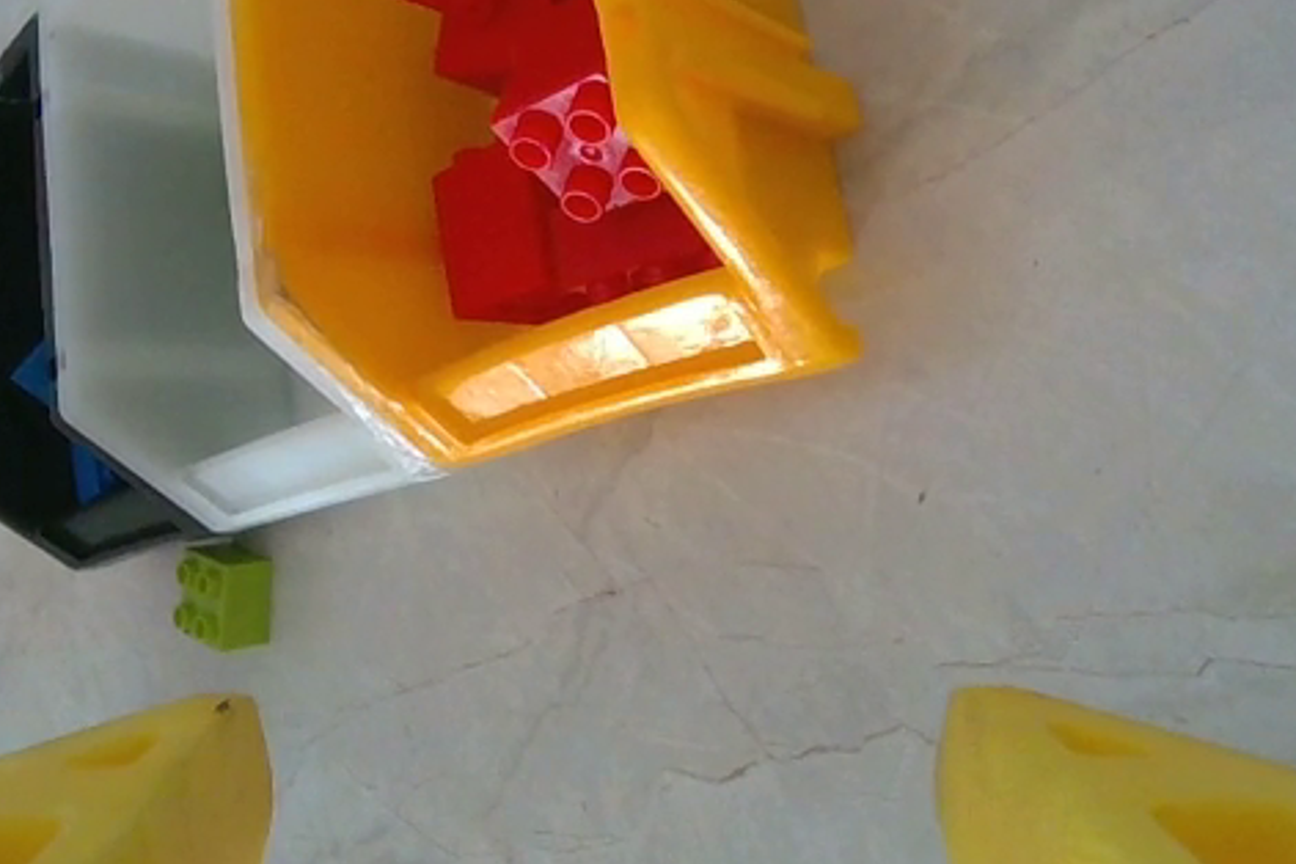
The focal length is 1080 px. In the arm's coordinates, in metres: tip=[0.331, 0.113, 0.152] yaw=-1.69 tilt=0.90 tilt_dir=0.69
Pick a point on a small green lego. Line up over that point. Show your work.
Small green lego: at (224, 581)
Spot straight below the gripper: (1118, 588)
Gap right in the picture ≈ -0.293 m
Gap up in the picture ≈ -0.016 m
Picture right, in the arm's axes = (cos(yaw), sin(yaw)) = (cos(-1.69), sin(-1.69)) = (-0.119, -0.993)
Picture up, in the arm's axes = (-sin(yaw), cos(yaw)) = (0.993, -0.119)
Move = gap right × picture right + gap up × picture up = -0.293 × (-0.119, -0.993) + (-0.016) × (0.993, -0.119) = (0.019, 0.293) m
Target = tip + move = (0.331, 0.113) + (0.019, 0.293) = (0.350, 0.406) m
Length of the move = √(0.019² + 0.293²) = 0.294 m
Lined up already (within 0.02 m)? 0.294 ≥ 0.02, so no
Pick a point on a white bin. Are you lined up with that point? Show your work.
White bin: at (169, 383)
Spot straight below the gripper: (1118, 588)
Gap right in the picture ≈ -0.269 m
Gap up in the picture ≈ 0.051 m
Picture right, in the arm's axes = (cos(yaw), sin(yaw)) = (cos(-1.69), sin(-1.69)) = (-0.119, -0.993)
Picture up, in the arm's axes = (-sin(yaw), cos(yaw)) = (0.993, -0.119)
Move = gap right × picture right + gap up × picture up = -0.269 × (-0.119, -0.993) + 0.051 × (0.993, -0.119) = (0.083, 0.261) m
Target = tip + move = (0.331, 0.113) + (0.083, 0.261) = (0.414, 0.374) m
Length of the move = √(0.083² + 0.261²) = 0.274 m
Lined up (within 0.02 m)? 0.274 ≥ 0.02, so no
